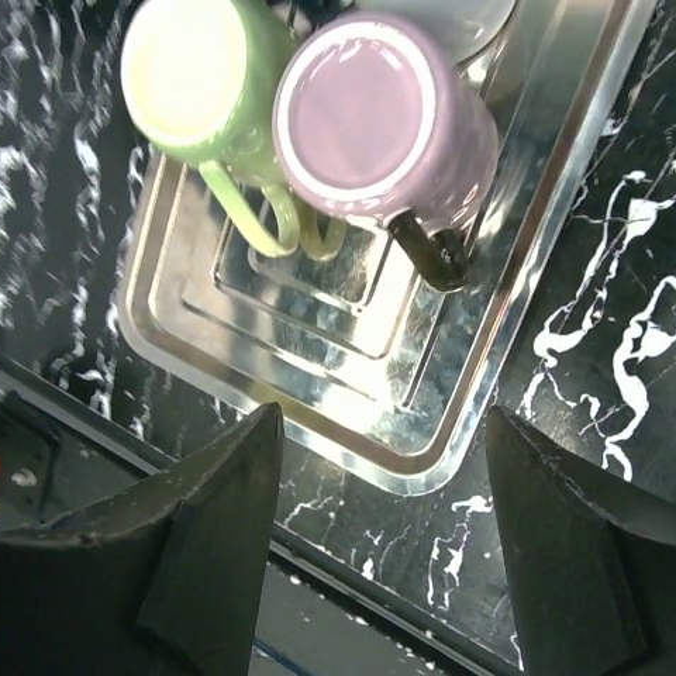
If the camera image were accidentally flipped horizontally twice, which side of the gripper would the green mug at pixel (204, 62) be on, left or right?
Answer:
Left
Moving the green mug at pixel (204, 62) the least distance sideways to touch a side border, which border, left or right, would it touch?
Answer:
Left
